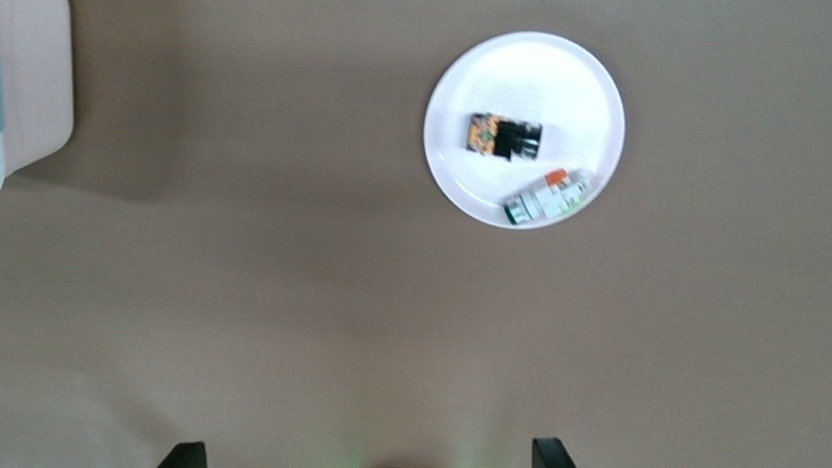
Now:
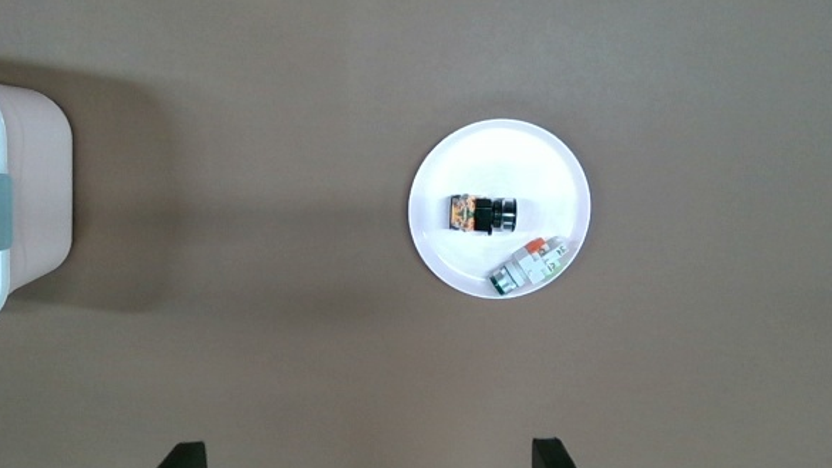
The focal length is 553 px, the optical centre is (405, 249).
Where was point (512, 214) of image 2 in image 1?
[535, 141]
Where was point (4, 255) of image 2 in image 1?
out of view
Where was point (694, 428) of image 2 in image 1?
[689, 375]
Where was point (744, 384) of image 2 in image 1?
[750, 340]
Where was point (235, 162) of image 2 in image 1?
[243, 53]
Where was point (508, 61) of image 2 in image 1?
out of view
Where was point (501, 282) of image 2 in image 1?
[514, 211]
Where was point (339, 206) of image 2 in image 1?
[352, 112]
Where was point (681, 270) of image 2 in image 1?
[709, 219]
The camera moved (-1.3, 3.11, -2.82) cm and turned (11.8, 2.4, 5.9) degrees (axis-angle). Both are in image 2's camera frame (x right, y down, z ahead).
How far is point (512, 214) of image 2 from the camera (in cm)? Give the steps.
Same point in image 1: (535, 141)
Lens distortion: small
With the camera's turn undone = (535, 141) rotated by (-11.8, -2.4, -5.9) degrees = (503, 245)
Shift in y = 245 - 214 = 31 px
Pixels from centre = 245 - 249 = -4 px
Depth = (focal length * move down - pixels from centre * move ahead) / shift = (553 * 3.11 - (-4) * (-2.82)) / 31 = (1719.83 - 11.28) / 31 = 1708.55 / 31 = 55.1 cm
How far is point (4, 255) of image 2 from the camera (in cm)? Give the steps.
Same point in image 1: out of view, so can't triangulate
Estimated depth: about 46.3 cm
